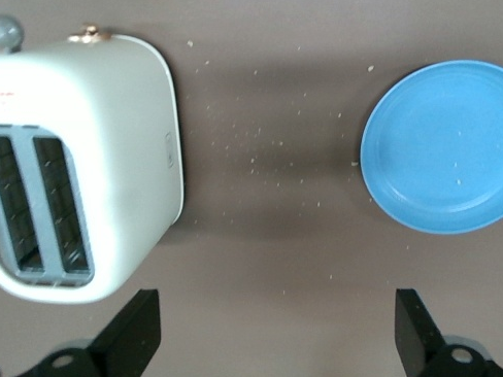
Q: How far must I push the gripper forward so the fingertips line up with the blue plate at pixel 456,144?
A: Around 28.5 centimetres forward.
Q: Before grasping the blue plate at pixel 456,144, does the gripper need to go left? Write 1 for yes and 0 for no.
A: 0
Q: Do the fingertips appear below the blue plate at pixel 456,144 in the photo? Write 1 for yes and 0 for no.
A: 1.
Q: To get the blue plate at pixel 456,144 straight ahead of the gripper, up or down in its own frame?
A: It's up in the gripper's frame.
